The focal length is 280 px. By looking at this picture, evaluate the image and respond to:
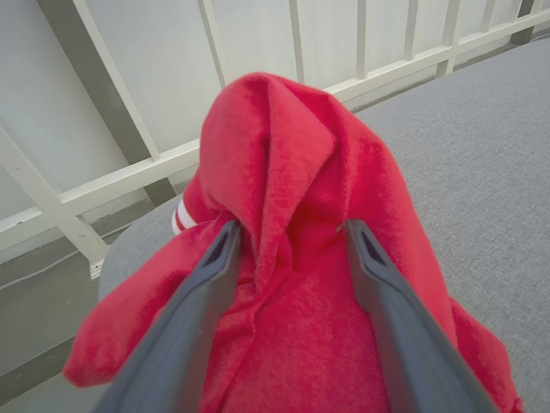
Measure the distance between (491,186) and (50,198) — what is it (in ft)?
2.146

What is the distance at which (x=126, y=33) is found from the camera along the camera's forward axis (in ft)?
2.012

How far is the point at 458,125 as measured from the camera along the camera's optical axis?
30.0cm

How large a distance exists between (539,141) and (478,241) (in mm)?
156

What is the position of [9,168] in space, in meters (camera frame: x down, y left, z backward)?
(-0.061, 0.434, -0.454)

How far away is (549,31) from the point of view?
110.6cm

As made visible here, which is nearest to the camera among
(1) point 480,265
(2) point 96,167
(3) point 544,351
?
(3) point 544,351

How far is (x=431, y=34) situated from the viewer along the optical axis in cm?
82.6

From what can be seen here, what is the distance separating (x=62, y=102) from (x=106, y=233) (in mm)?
326

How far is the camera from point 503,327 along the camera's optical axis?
0.155 metres

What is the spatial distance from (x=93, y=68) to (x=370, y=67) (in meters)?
0.696

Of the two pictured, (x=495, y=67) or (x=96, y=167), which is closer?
(x=495, y=67)

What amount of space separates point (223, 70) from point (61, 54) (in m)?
0.374

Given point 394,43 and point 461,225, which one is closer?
point 461,225

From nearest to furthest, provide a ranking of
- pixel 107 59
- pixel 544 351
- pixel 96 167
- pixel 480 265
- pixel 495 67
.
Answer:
1. pixel 544 351
2. pixel 480 265
3. pixel 495 67
4. pixel 107 59
5. pixel 96 167

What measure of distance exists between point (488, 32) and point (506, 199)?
999 millimetres

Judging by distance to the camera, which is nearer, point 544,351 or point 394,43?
point 544,351

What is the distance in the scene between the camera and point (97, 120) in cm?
70.2

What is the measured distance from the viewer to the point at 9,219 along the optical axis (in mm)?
507

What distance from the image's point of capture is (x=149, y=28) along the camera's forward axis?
64.3cm

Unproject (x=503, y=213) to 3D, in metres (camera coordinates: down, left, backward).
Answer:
(0.006, -0.178, -0.208)

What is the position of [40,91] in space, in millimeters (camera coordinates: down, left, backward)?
(-256, 522, -616)

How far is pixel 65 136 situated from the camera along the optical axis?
2.250 ft
